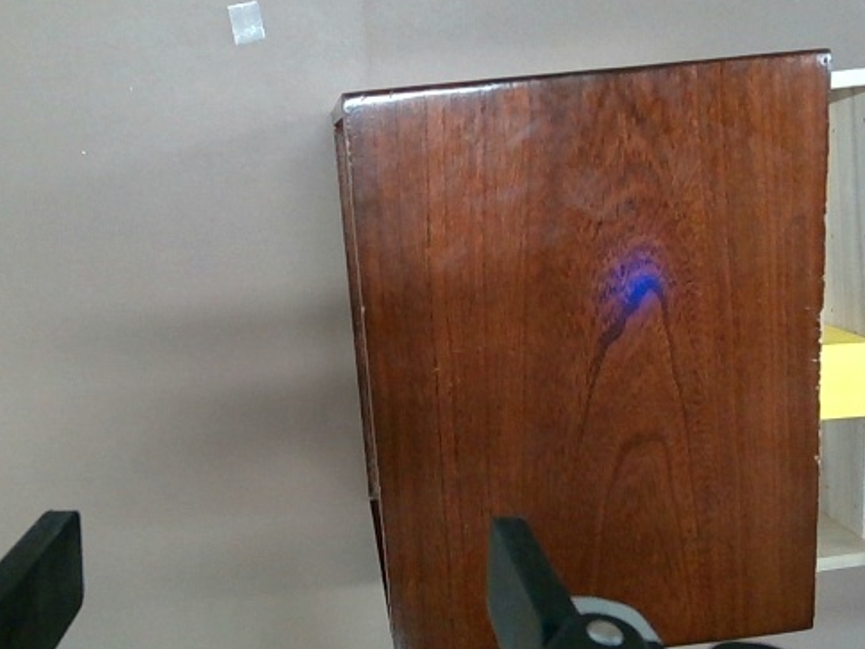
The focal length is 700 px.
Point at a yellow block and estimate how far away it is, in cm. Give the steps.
Location: (851, 358)
Edges: (850, 333), (850, 415)
Span in pixels = 415 - 333 = 82 px
True span ~ 5.2 cm
Distance = focal length * true span / span in pixels = 700 * 5.2 / 82 = 44.4 cm
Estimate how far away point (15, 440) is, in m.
0.593
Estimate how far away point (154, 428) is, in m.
0.595
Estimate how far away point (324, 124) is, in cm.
55.7
